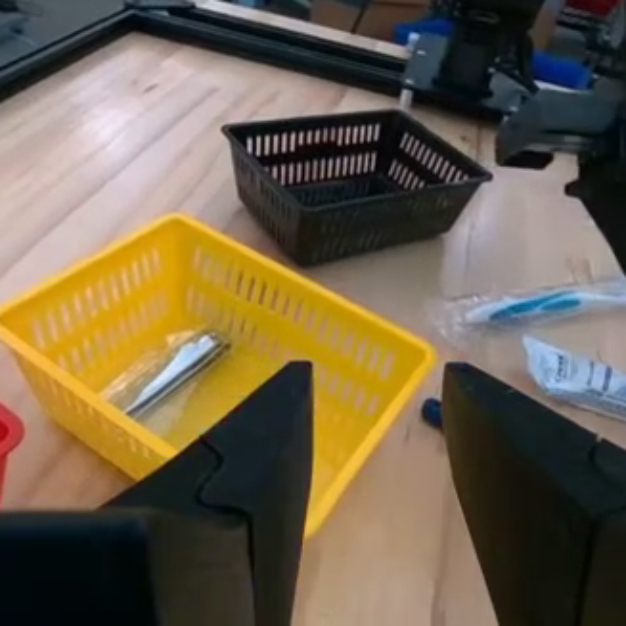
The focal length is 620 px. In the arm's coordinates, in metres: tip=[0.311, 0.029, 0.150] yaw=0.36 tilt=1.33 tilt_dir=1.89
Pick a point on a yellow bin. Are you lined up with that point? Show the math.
Yellow bin: at (217, 351)
Spot straight below the gripper: below the picture
Gap right in the picture: about -0.040 m
Gap up in the picture: about 0.159 m
Picture right, in the arm's axes = (cos(yaw), sin(yaw)) = (cos(0.36), sin(0.36)) = (0.936, 0.352)
Picture up, in the arm's axes = (-sin(yaw), cos(yaw)) = (-0.352, 0.936)
Move = gap right * picture right + gap up * picture up = -0.040 * (0.936, 0.352) + 0.159 * (-0.352, 0.936) = (-0.093, 0.135) m
New position = tip + move = (0.311, 0.029) + (-0.093, 0.135) = (0.218, 0.164) m
Distance to move = sqrt((-0.093)^2 + 0.135^2) = 0.164 m
Lined up (within 0.02 m)? 0.164 >= 0.02, so no
